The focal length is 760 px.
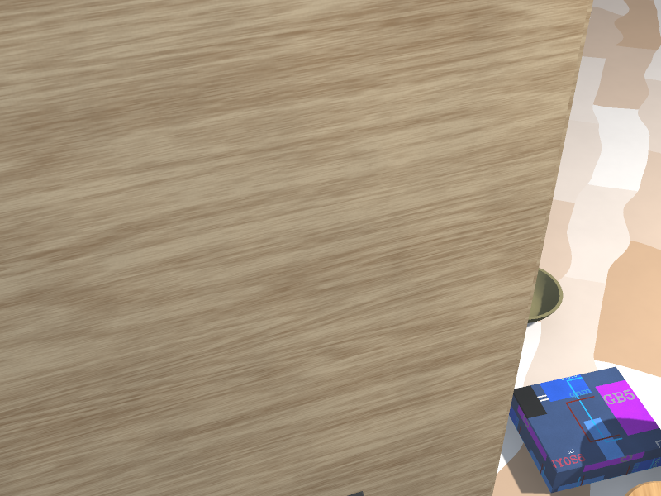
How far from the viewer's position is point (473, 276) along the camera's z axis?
1.077 ft

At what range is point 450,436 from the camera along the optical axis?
400mm

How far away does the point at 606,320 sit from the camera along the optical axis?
0.687m

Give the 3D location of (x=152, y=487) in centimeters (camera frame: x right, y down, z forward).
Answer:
(-8.0, 10.8, 34.3)

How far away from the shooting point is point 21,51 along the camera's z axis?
208 mm

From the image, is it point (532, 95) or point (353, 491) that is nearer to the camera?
point (532, 95)

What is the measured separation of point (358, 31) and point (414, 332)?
0.148 meters

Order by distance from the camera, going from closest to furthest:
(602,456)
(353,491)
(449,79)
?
(449,79)
(353,491)
(602,456)

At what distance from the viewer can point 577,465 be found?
21.25 inches

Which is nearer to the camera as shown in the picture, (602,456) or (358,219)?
(358,219)

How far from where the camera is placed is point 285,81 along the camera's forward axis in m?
0.241

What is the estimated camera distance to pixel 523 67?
0.882 ft

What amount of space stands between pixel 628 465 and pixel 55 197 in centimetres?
47.2

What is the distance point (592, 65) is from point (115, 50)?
38.47 inches

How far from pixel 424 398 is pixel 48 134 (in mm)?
223

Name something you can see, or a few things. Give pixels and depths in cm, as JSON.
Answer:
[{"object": "box", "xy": [586, 429], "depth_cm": 56.4}]

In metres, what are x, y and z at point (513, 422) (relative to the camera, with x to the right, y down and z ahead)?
(0.145, 0.138, 0.601)

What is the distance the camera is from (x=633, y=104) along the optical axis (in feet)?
3.231
